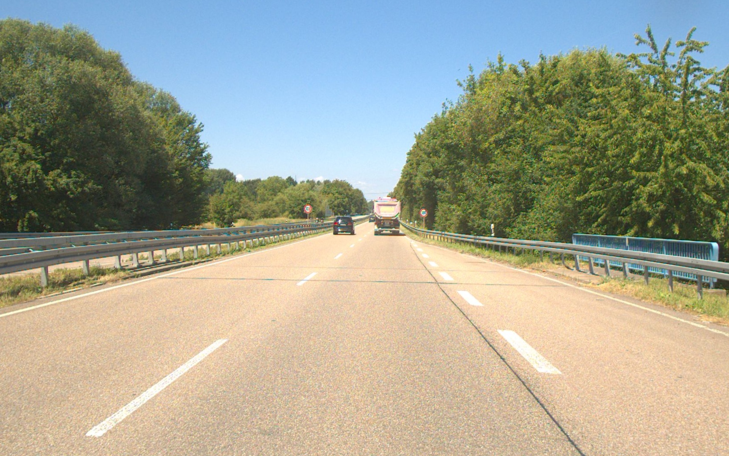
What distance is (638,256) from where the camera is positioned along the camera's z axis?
17.6 metres

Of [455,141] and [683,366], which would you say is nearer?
[683,366]

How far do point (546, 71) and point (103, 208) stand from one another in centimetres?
4507

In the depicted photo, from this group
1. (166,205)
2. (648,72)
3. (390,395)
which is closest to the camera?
(390,395)

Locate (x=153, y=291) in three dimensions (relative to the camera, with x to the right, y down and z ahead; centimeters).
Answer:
(-445, 128, 1536)

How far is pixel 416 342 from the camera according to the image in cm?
928

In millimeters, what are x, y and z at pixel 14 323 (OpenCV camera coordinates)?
(-4969, 1300, 10384)

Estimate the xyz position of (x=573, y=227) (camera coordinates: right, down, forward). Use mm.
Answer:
(8339, -31, 28381)

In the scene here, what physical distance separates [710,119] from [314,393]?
21582 mm

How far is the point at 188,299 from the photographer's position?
13.9 m

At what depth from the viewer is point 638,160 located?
2447 cm

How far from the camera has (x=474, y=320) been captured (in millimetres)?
11339

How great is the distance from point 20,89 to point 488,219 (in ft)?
114

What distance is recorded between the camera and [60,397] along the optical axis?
619cm

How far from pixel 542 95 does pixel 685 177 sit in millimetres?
12980

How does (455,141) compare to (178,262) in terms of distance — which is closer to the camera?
(178,262)

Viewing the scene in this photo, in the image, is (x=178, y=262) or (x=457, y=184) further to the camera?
(x=457, y=184)

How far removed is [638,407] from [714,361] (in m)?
2.88

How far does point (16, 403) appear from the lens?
606 centimetres

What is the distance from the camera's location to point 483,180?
38.6 meters

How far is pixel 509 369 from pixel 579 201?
807 inches

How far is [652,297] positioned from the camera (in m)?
15.1

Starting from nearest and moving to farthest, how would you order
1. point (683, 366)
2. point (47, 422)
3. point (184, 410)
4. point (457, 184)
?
point (47, 422) → point (184, 410) → point (683, 366) → point (457, 184)
